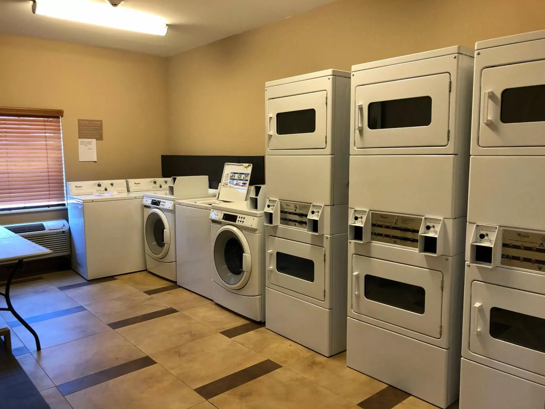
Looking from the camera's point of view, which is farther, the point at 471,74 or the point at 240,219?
the point at 240,219

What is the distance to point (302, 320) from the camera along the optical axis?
300cm

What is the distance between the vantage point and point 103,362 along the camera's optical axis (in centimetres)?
281

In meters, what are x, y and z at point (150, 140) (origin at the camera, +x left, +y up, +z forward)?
(1.66, 0.87, 5.75)

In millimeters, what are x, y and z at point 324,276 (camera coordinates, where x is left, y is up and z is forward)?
(-341, -472, 2805)

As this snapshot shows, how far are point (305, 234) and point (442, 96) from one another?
1.25 meters

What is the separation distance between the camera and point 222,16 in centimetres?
395

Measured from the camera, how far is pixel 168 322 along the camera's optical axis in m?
3.47

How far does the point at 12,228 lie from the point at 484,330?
4.62m

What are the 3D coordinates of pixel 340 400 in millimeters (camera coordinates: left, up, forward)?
(-377, -1091, 2359)

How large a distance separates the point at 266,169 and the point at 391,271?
48.3 inches

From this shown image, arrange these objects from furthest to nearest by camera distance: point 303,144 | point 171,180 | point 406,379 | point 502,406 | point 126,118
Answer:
point 126,118 → point 171,180 → point 303,144 → point 406,379 → point 502,406

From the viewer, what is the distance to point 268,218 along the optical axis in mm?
3160

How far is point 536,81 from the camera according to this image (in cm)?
179

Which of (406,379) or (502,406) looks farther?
(406,379)

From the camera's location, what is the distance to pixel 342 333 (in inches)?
115

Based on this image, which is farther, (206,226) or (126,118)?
(126,118)

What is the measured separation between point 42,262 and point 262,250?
3091mm

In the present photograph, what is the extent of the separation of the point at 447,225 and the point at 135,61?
4.71 m

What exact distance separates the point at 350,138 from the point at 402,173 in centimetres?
44

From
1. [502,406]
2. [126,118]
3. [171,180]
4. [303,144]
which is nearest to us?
[502,406]

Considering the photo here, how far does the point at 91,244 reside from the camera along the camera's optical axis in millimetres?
4547

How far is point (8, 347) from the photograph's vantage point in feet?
8.28
